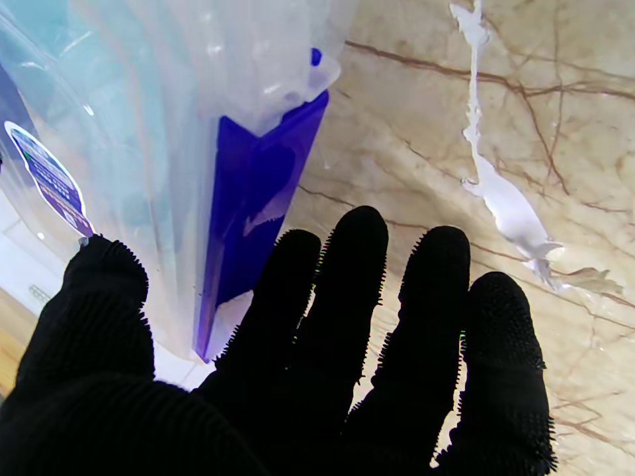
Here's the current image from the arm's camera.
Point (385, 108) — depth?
12.6 cm
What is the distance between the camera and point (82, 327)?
7.3 cm
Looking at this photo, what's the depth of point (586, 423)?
18.3 cm
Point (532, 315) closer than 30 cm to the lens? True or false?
true
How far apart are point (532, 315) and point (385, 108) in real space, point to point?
10.3 cm
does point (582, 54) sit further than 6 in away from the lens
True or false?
false
